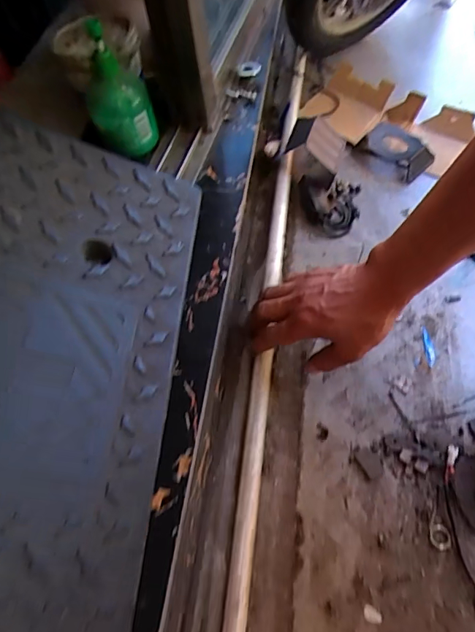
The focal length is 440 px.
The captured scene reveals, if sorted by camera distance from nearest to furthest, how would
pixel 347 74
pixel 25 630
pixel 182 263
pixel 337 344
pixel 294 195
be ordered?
pixel 25 630
pixel 337 344
pixel 182 263
pixel 294 195
pixel 347 74

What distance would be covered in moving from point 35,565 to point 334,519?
27.4 cm

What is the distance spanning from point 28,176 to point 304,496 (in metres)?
0.449

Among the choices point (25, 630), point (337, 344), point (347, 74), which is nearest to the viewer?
point (25, 630)

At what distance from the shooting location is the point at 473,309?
558mm

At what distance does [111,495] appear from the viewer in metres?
0.372

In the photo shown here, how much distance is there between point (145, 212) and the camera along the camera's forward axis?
1.713 ft

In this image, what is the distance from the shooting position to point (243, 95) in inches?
26.96

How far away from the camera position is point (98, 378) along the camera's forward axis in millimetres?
416

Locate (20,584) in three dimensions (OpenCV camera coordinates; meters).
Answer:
(-0.157, 0.195, 0.319)

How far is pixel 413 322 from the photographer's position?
1.808 ft

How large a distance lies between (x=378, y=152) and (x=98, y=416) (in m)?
0.591

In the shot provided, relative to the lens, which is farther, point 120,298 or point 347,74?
point 347,74

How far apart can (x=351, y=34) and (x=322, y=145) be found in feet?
1.279

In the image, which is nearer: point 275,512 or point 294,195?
point 275,512

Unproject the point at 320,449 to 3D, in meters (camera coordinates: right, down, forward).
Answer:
(0.090, 0.146, 0.480)

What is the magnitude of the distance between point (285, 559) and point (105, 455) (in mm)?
200

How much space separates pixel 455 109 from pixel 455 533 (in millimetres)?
643

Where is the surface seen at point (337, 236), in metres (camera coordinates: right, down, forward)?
(0.143, -0.115, 0.633)

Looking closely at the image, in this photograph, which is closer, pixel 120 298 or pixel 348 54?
pixel 120 298

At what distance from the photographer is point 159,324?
1.527ft

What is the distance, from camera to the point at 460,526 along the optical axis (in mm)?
428

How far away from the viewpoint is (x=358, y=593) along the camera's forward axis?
1.340ft
